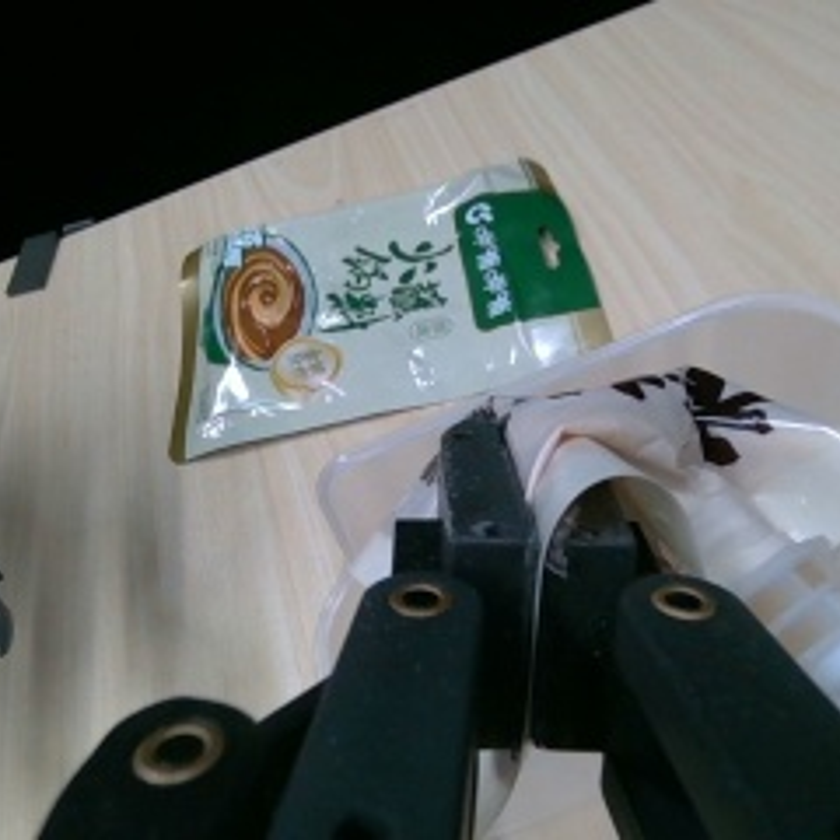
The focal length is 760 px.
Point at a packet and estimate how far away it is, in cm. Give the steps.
Position in the image: (379, 306)
Edges: (182, 356), (582, 254)
Apparent size = sqrt((582 - 182)^2 + (356 - 254)^2) = 413 px
True size ≈ 17.6 cm
Distance from the camera = focal length * true size / apparent size = 760 * 17.6 / 413 = 32.4 cm
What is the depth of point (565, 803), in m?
0.199
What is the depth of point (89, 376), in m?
0.350
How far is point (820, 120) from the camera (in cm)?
33.4
